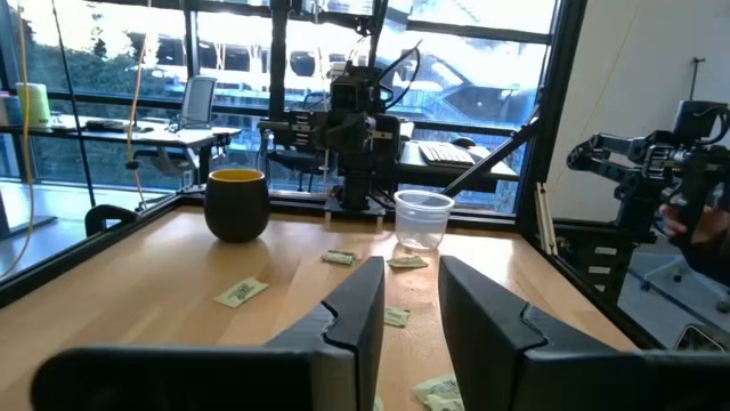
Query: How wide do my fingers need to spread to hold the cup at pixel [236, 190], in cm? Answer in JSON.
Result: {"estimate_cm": 10.0}
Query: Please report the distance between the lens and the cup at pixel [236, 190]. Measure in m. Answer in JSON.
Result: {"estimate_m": 0.569}
